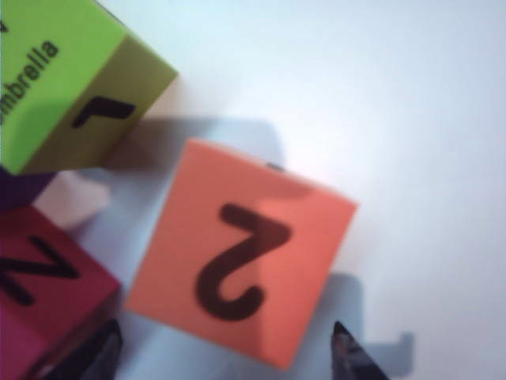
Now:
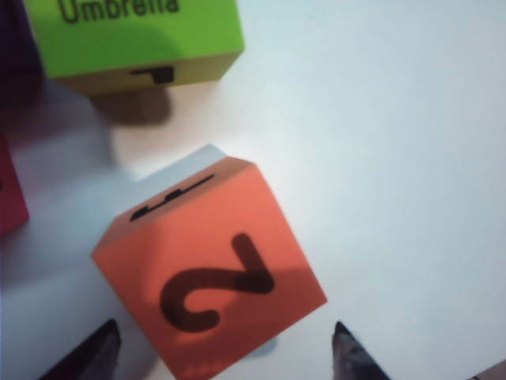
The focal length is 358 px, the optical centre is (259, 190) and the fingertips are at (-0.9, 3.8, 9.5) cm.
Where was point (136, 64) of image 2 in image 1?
[60, 117]
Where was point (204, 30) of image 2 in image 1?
[86, 47]
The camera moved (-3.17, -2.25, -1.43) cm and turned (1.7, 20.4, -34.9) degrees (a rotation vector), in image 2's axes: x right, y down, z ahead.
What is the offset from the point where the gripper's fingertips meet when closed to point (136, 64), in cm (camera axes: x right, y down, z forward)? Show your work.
Same point in image 1: (60, 117)
Lens distortion: small
Corrected for the turn = (60, 117) rotated by (-1.7, -20.4, 34.9) degrees = (-34, -63)
Parallax in x = -34 - 136 = -170 px
Pixels from centre = -34 - 259 = -293 px
Depth = (focal length * move right - pixels from centre * move ahead) / parallax = (358 * (-3.17) - (-293) * (-1.43)) / (-170) = (-1134.86 - 418.99) / (-170) = -1553.85 / (-170) = 9.1 cm
Right of the camera = (x - centre x) * depth / focal length = (136 - 259) * 9.1 / 358 = -3.1 cm
Down from the camera = (y - centre y) * depth / focal length = (64 - 190) * 9.1 / 358 = -3.2 cm
From the fingertips = (right, down, depth) - fingertips = (-3.1, -3.2, 9.1) - (-0.9, 3.8, 9.5) = (-2.2, -7.0, -0.4) cm
Between the fingers? no
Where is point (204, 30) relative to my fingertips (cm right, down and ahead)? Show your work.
Same point in image 1: (86, 47)
Lens distortion: small
Corrected for the turn = (86, 47) rotated by (-1.7, -20.4, 34.9) degrees = (53, -100)
Parallax in x = 53 - 204 = -151 px
Pixels from centre = 53 - 259 = -206 px
Depth = (focal length * move right - pixels from centre * move ahead) / parallax = (358 * (-3.17) - (-206) * (-1.43)) / (-151) = (-1134.86 - 294.58) / (-151) = -1429.44 / (-151) = 9.5 cm
Right of the camera = (x - centre x) * depth / focal length = (204 - 259) * 9.5 / 358 = -1.5 cm
Down from the camera = (y - centre y) * depth / focal length = (30 - 190) * 9.5 / 358 = -4.2 cm
From the fingertips = (right, down, depth) - fingertips = (-1.5, -4.2, 9.5) - (-0.9, 3.8, 9.5) = (-0.6, -8.0, 0.0) cm
Between the fingers? no
